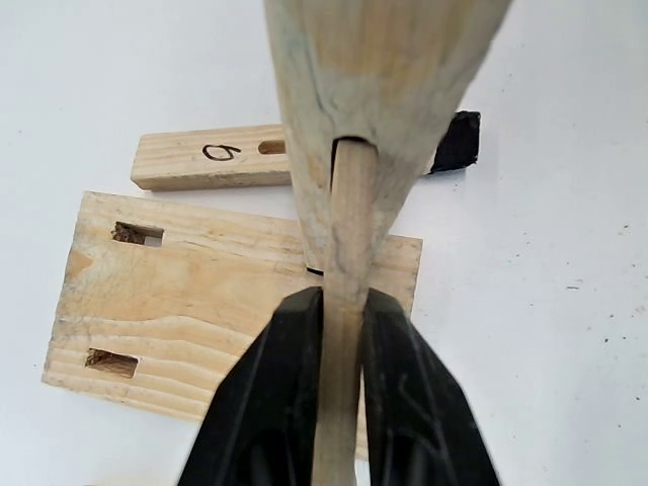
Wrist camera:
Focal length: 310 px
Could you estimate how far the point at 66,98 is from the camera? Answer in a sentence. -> From the viewpoint of this photo, the point at 66,98 is 222 mm away.
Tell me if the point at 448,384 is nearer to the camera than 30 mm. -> No.
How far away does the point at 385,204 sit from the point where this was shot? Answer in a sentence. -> The z-distance from the camera to the point at 385,204 is 99 mm.
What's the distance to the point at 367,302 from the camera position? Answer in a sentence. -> The point at 367,302 appears at a camera distance of 83 mm.
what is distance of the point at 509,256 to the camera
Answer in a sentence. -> The camera sees the point at 509,256 at a depth of 189 mm.
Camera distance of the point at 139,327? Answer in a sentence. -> Relative to the camera, the point at 139,327 sits at a depth of 163 mm.
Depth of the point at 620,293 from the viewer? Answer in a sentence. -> The distance from the camera to the point at 620,293 is 183 mm.
